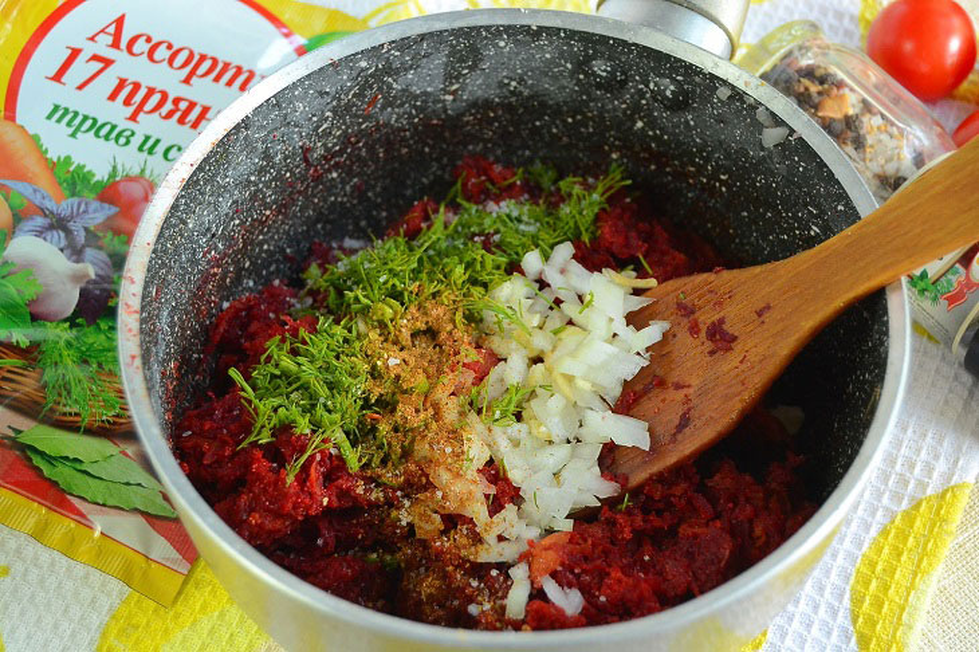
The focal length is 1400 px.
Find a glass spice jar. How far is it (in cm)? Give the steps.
Position in the image: (852, 103)
Edges: (766, 36), (927, 163)
Apparent span = sqrt((927 - 766)^2 + (163 - 36)^2) = 205 px
Actual span ≈ 5.6 cm
Distance = focal length * actual span / apparent span = 1400 * 5.6 / 205 = 38.2 cm
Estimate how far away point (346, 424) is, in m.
0.298
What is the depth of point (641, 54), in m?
0.324
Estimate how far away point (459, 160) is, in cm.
35.7
